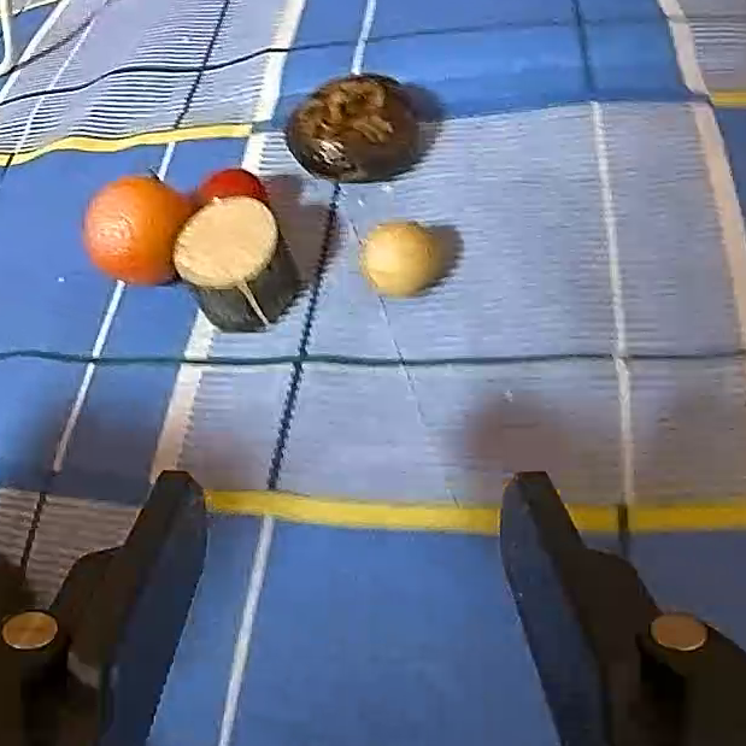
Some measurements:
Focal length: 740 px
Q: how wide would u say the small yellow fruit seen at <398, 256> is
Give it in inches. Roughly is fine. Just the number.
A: 1
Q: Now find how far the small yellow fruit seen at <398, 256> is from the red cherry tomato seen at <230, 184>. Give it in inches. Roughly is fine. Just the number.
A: 3
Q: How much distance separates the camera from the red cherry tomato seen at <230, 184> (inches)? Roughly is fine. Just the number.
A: 10
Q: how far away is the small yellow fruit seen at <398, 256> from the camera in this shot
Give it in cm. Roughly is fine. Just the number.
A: 22
